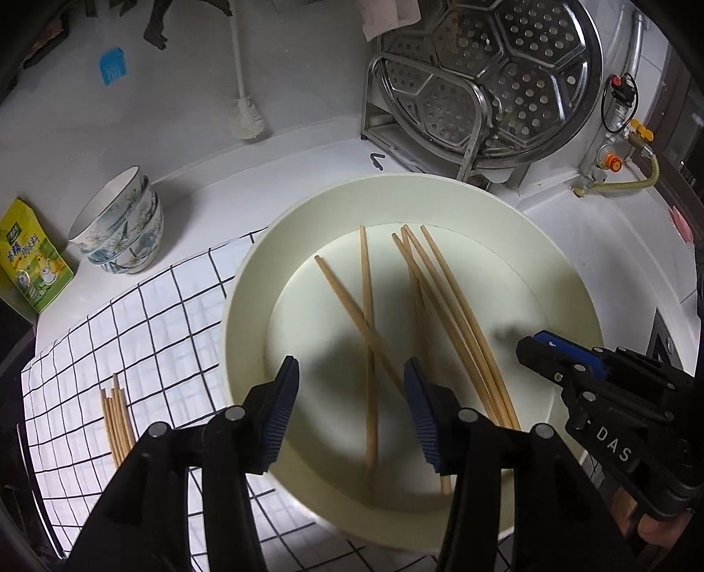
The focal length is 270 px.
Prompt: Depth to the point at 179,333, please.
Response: It's roughly 22.5 centimetres from the lens.

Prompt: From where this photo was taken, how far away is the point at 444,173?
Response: It's roughly 32.2 centimetres from the lens.

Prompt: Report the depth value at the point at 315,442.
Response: That's 16.8 centimetres.

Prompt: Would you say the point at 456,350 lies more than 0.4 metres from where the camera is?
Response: No.

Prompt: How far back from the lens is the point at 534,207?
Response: Around 35.2 centimetres.

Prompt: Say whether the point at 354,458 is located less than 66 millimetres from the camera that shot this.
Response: No.

